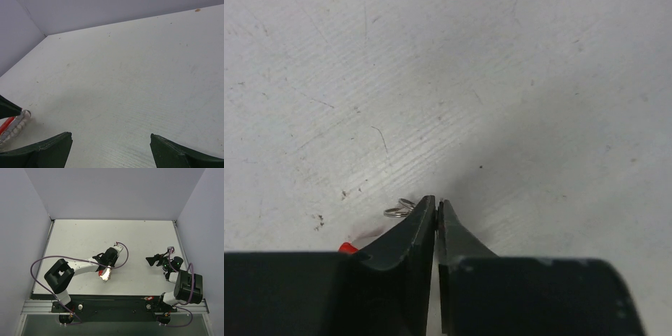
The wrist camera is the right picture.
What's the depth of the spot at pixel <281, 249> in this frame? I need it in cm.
I'd say 19.6 cm.

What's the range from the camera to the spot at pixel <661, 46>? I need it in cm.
17.7 cm or so.

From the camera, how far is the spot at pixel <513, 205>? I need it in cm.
Estimated at 18.7 cm.

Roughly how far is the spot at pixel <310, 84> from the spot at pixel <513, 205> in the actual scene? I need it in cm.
roughly 15.6 cm

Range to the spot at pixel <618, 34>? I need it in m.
Somewhere near 0.177 m.

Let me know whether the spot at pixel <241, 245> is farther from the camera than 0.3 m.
No.

